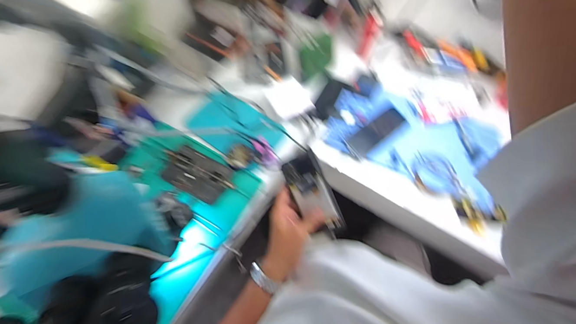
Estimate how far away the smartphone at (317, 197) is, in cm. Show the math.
Edge pixels: (297, 154), (333, 237)
Real size across the view ~ 16.7 cm
Size in the image = sqrt((333 - 297)**2 + (237 - 154)**2) = 90 px
Focal length ~ 240 px
Depth = focal length * real size / size in the image = 240 * 16.7 / 90 = 44.5 cm
